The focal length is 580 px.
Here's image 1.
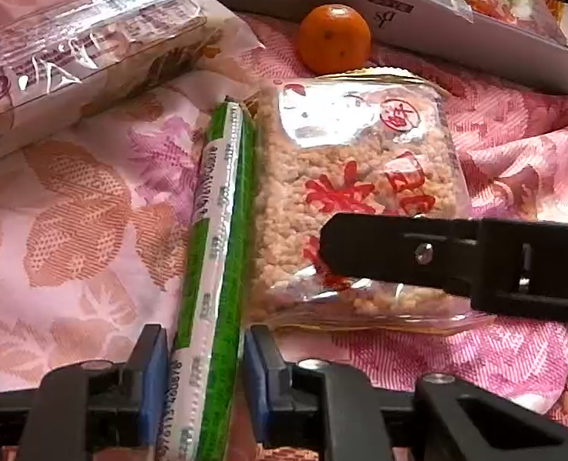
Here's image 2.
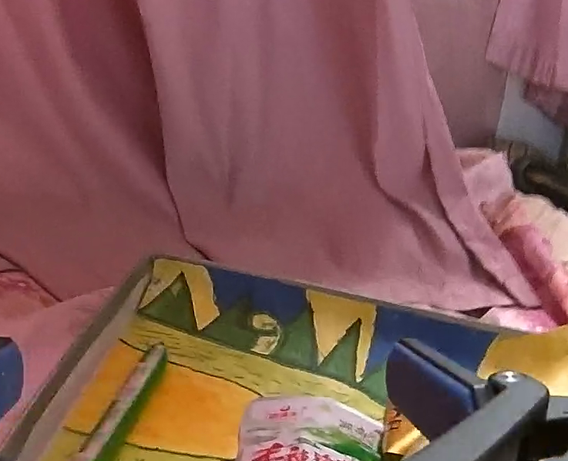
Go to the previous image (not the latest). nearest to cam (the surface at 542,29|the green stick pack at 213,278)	The green stick pack at 213,278
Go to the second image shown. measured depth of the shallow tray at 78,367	13 in
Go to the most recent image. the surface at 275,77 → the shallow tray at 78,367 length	14 in
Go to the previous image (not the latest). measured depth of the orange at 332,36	10 in
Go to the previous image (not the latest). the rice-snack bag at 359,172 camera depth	7 in
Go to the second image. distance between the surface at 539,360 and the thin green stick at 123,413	12 in
